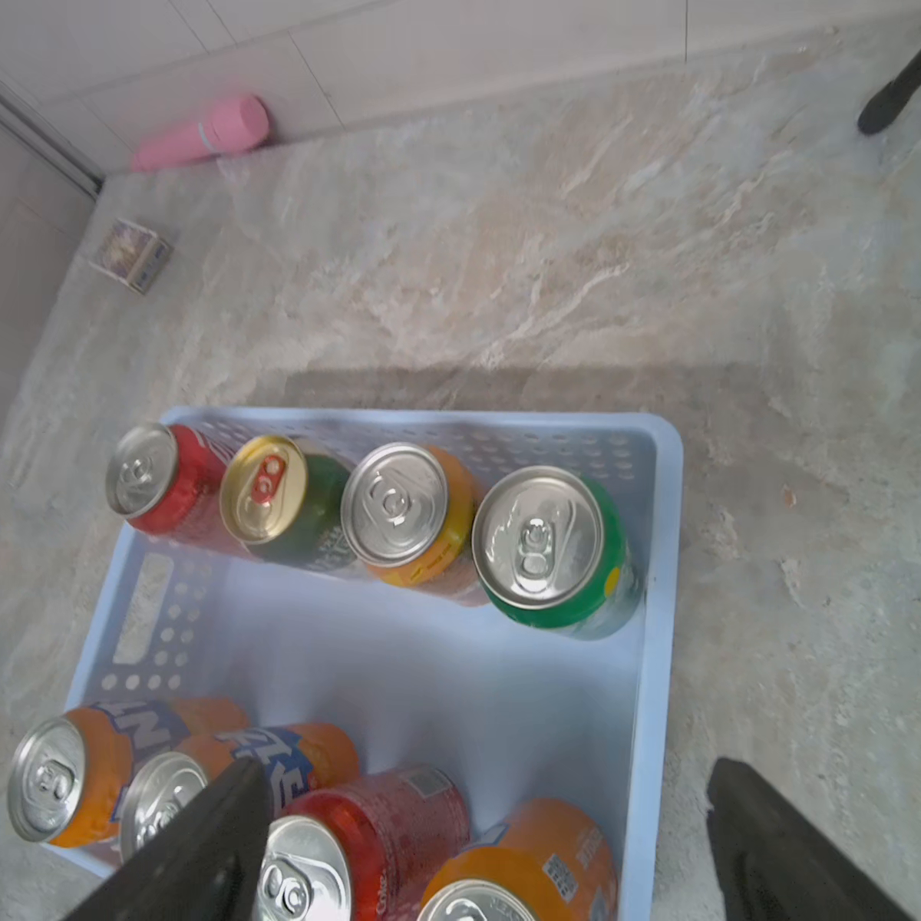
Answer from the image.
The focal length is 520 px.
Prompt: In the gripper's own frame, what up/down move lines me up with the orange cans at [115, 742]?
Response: Down: 146 millimetres.

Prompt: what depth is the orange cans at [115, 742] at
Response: About 273 millimetres.

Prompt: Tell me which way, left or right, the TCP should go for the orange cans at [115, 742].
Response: Left.

